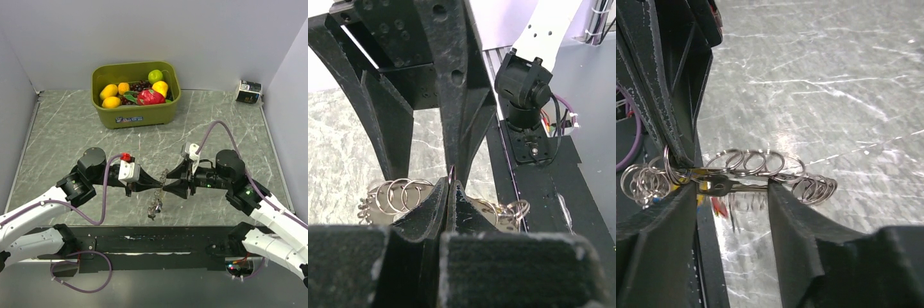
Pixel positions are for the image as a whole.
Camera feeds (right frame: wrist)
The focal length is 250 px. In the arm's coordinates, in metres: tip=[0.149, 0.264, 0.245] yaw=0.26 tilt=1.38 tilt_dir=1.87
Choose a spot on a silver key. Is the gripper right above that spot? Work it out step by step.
Silver key: pixel (732, 185)
Where the gripper would land: (732, 187)
Gap right in the picture ≈ 0.000 m
Gap up in the picture ≈ 0.002 m
Picture right, in the arm's axes = (cos(yaw), sin(yaw)) = (cos(0.26), sin(0.26)) = (0.966, 0.257)
Picture up, in the arm's axes = (-sin(yaw), cos(yaw)) = (-0.257, 0.966)
Move = gap right * picture right + gap up * picture up = 0.000 * (0.966, 0.257) + 0.002 * (-0.257, 0.966) = (-0.001, 0.002) m
New position = tip + move = (0.149, 0.264) + (-0.001, 0.002) = (0.148, 0.266) m
Distance to move = sqrt((-0.001)^2 + 0.002^2) = 0.002 m
Lined up (within 0.02 m)? 0.002 < 0.02, so yes
